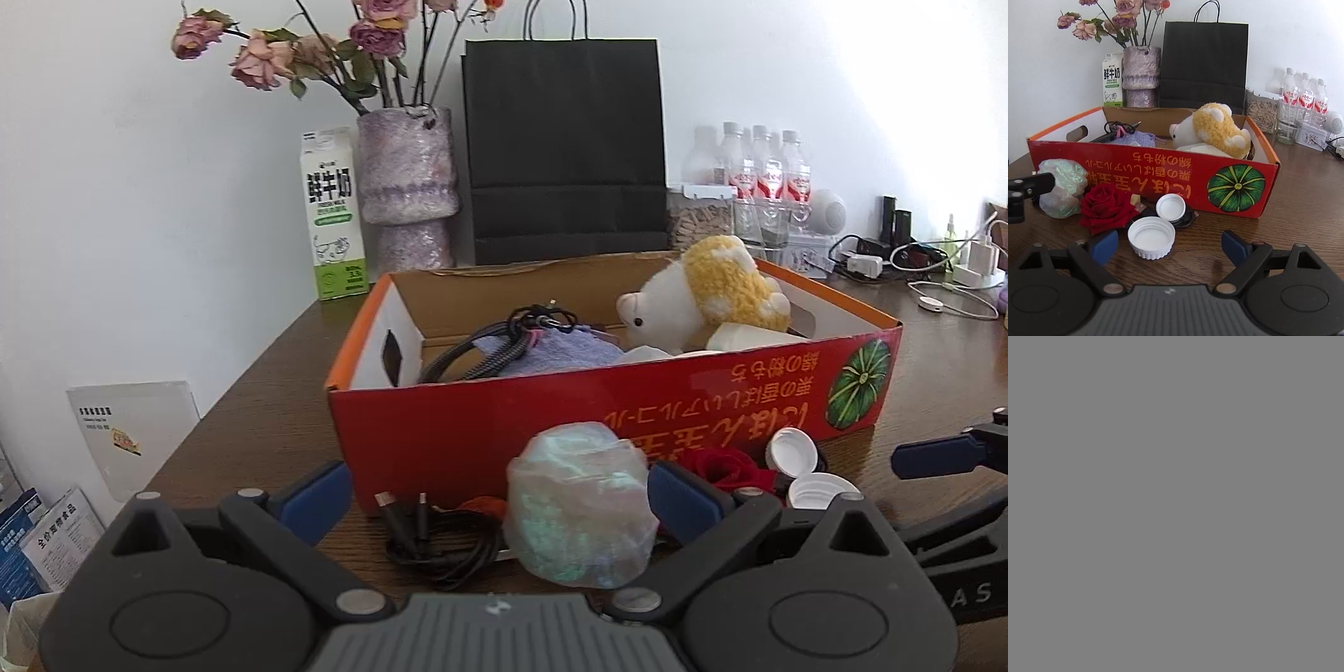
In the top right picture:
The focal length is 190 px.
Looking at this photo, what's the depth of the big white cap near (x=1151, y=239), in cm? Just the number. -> 15.8
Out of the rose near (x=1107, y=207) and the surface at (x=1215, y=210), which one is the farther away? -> surface at (x=1215, y=210)
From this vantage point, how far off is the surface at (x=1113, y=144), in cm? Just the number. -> 19.1
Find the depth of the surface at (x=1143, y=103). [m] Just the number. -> 0.612
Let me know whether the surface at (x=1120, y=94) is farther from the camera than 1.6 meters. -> No
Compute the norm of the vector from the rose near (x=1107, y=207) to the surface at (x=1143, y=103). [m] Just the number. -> 0.512
